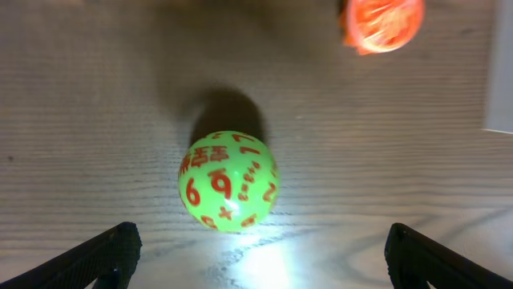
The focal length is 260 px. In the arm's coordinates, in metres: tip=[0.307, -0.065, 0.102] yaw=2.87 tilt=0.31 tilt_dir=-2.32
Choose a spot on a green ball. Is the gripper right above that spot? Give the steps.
Green ball: pixel (228, 173)
Spot straight below the gripper: (243, 189)
Offset right in the picture ≈ -0.007 m
Offset up in the picture ≈ 0.008 m
Picture right, in the arm's axes = (cos(yaw), sin(yaw)) = (cos(2.87), sin(2.87)) = (-0.963, 0.268)
Picture up, in the arm's axes = (-sin(yaw), cos(yaw)) = (-0.268, -0.963)
Move = offset right × picture right + offset up × picture up = -0.007 × (-0.963, 0.268) + 0.008 × (-0.268, -0.963) = (0.005, -0.010) m
New position = tip + move = (0.307, -0.065) + (0.005, -0.010) = (0.312, -0.075) m
Length of the move = √(0.005² + (-0.010)²) = 0.011 m
Lined up (within 0.02 m)? 0.011 < 0.02, so yes
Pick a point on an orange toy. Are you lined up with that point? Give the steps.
Orange toy: pixel (381, 22)
Spot straight below the gripper: (243, 189)
Offset right in the picture ≈ 0.098 m
Offset up in the picture ≈ 0.102 m
Picture right, in the arm's axes = (cos(yaw), sin(yaw)) = (cos(2.87), sin(2.87)) = (-0.963, 0.268)
Picture up, in the arm's axes = (-sin(yaw), cos(yaw)) = (-0.268, -0.963)
Move = offset right × picture right + offset up × picture up = 0.098 × (-0.963, 0.268) + 0.102 × (-0.268, -0.963) = (-0.122, -0.072) m
New position = tip + move = (0.307, -0.065) + (-0.122, -0.072) = (0.185, -0.137) m
Length of the move = √((-0.122)² + (-0.072)²) = 0.142 m
Lined up (within 0.02 m)? 0.142 ≥ 0.02, so no
